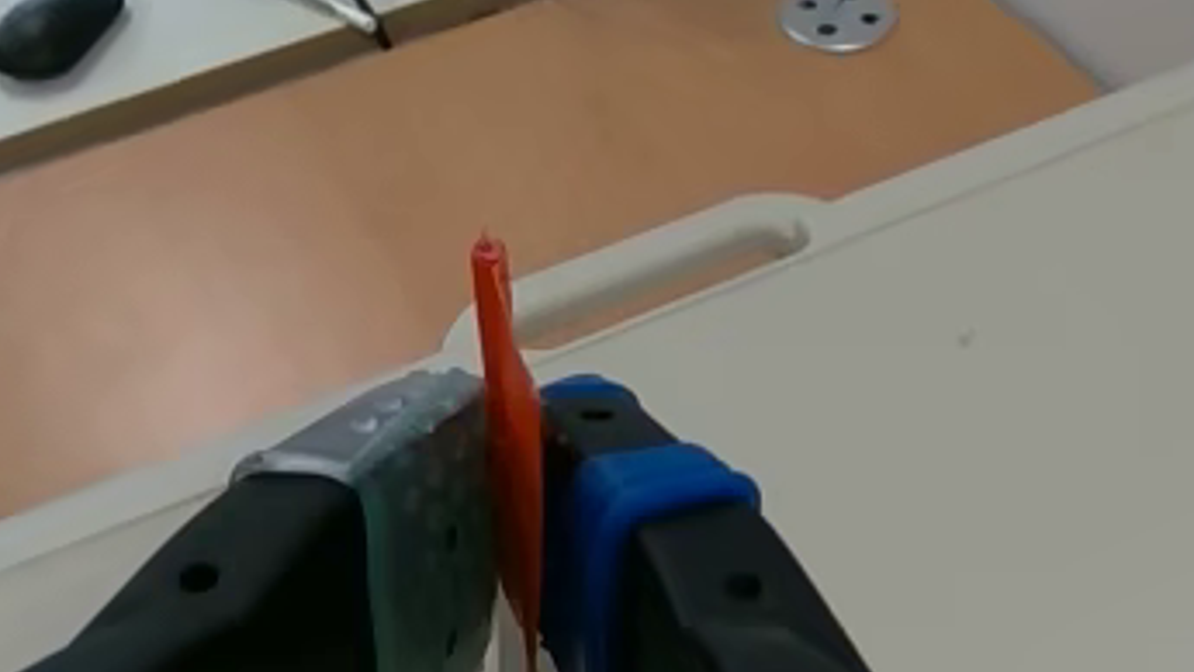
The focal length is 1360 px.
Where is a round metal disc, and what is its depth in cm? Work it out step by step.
Position in the image: (825, 22)
Opposite edges: (780, 13), (893, 22)
Apparent size = √((893 − 780)² + (22 − 13)²) = 113 px
Real size ≈ 7.3 cm
Depth = focal length × real size ÷ apparent size = 1360 × 7.3 ÷ 113 = 87.9 cm
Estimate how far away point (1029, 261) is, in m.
0.43
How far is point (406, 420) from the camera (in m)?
0.12
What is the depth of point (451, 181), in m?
0.79
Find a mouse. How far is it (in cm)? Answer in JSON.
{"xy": [43, 39], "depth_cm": 85.7}
